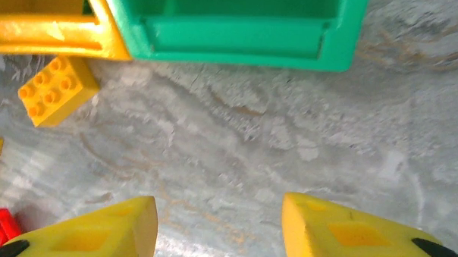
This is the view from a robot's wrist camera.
### Suppose two grippers wait at opposite side edges of the image. Which one, right or left, has the shorter reach to the yellow brick near (57, 91)?
(1) right
(2) left
2

### For a person standing where the camera is and facing the same way, which hand, left or right, is nearer to the yellow brick near (57, 91)?
(1) right
(2) left
2

